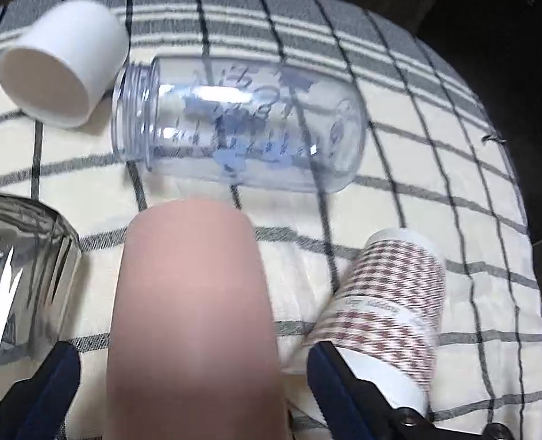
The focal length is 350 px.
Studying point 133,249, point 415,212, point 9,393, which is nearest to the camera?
point 9,393

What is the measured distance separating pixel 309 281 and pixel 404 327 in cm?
7.2

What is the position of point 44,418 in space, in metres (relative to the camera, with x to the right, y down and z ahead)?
(-0.055, 0.050, 0.065)

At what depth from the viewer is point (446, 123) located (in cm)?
29.7

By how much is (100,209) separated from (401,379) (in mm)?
169

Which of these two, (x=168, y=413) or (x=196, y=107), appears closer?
(x=168, y=413)

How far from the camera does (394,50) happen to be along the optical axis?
32.2cm

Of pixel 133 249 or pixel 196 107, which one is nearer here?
pixel 133 249

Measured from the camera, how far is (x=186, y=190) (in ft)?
0.644

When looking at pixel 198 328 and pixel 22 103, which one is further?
pixel 22 103

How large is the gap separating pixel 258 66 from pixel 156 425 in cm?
15.9

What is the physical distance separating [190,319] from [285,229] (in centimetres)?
10.3

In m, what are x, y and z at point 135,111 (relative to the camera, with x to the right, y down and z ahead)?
(-0.059, -0.051, 0.147)

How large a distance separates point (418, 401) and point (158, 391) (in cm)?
9.8

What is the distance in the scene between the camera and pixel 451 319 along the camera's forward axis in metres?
0.215

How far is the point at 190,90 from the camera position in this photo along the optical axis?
0.151 m

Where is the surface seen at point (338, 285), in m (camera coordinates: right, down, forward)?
(0.040, 0.037, 0.200)

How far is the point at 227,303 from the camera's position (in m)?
0.119

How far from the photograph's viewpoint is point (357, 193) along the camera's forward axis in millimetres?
231

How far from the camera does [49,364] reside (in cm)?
7.7

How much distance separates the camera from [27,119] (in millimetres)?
185

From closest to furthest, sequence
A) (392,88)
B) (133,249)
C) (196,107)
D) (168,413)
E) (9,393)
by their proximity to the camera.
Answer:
1. (9,393)
2. (168,413)
3. (133,249)
4. (196,107)
5. (392,88)

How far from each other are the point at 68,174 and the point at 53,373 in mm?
139
